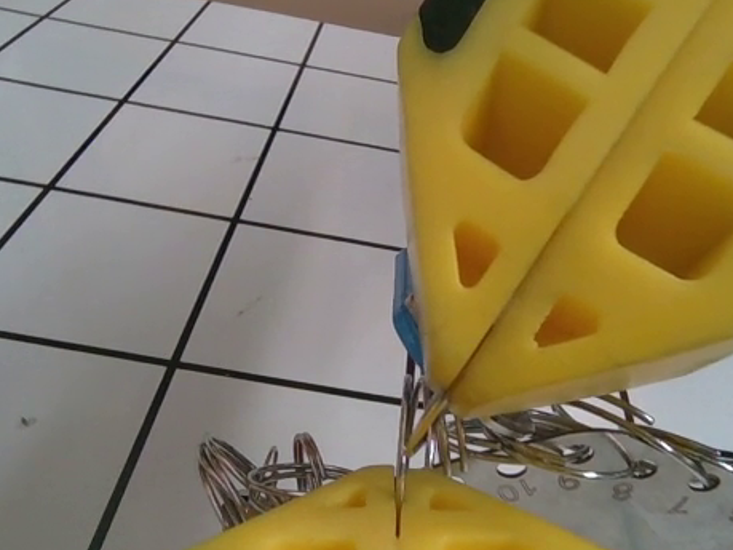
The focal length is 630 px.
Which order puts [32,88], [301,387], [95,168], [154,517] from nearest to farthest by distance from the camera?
[154,517] → [301,387] → [95,168] → [32,88]

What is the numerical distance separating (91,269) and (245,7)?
0.349 meters

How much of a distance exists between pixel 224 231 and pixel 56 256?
0.080 meters

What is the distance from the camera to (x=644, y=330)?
61 mm

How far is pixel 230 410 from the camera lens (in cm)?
25.5

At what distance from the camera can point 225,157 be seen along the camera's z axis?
0.384m

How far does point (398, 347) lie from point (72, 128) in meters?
0.244

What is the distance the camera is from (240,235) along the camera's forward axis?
0.333m

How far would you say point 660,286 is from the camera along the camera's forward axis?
0.200 ft

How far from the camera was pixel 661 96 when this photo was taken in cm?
6.0

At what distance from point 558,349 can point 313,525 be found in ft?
0.116

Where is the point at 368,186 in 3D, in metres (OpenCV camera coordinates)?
(0.001, -0.054, 0.383)

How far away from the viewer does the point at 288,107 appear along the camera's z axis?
0.438m

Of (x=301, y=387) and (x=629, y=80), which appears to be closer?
(x=629, y=80)

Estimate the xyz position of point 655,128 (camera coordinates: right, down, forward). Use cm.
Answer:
(2.8, -1.4, 6.0)

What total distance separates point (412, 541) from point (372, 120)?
0.396 meters

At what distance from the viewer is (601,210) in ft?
0.204

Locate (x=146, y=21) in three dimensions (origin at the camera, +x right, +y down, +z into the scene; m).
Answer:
(-0.176, -0.203, 0.508)

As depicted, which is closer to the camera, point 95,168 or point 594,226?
point 594,226

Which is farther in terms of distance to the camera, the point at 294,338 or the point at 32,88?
the point at 32,88

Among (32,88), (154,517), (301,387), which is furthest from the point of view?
(32,88)

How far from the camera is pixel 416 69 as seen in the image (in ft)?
0.224
